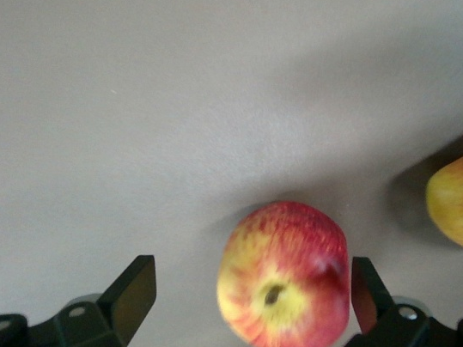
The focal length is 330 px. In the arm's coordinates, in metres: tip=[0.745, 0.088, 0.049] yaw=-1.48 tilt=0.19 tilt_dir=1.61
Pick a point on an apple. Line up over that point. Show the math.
Apple: pixel (284, 276)
Spot straight below the gripper: (253, 274)
Error right in the image: about 0.018 m
Error up in the image: about 0.005 m
Image right, in the arm's axes = (cos(yaw), sin(yaw)) = (cos(-1.48), sin(-1.48)) = (0.091, -0.996)
Image up, in the arm's axes = (-sin(yaw), cos(yaw)) = (0.996, 0.091)
Move = error right * image right + error up * image up = 0.018 * (0.091, -0.996) + 0.005 * (0.996, 0.091) = (0.007, -0.017) m
New position = tip + move = (0.745, 0.088) + (0.007, -0.017) = (0.752, 0.071) m
Length of the move = sqrt(0.007^2 + (-0.017)^2) = 0.018 m
Lined up before moving (within 0.02 m)? 0.018 < 0.02, so yes
